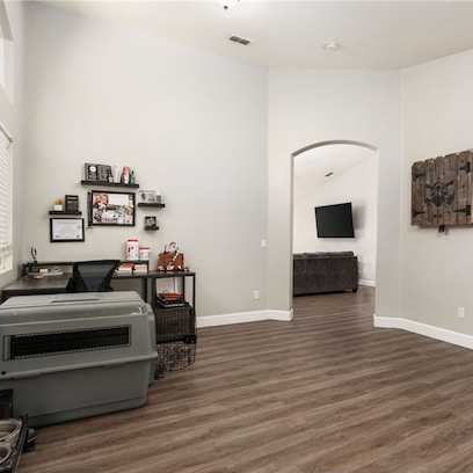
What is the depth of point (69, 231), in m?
3.990
